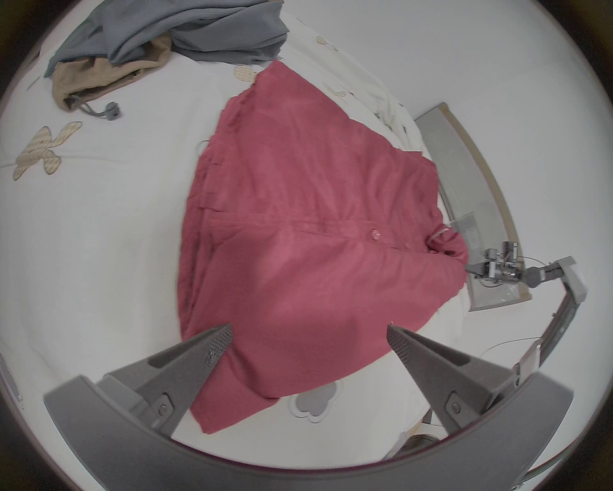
Checking: how far is point column 196, row 313 from my camera right now in m? A rough figure will do. Digits only. 0.07
distance camera point column 292, row 222
Measure in m. A rough figure will do. Digits only. 0.12
Can you tell how far point column 239, row 250 is from the camera in m? A rough figure will do. Digits only. 0.09
Could you estimate how far point column 385, row 116 is from the camera in m? A rough figure will do. Digits only. 0.49
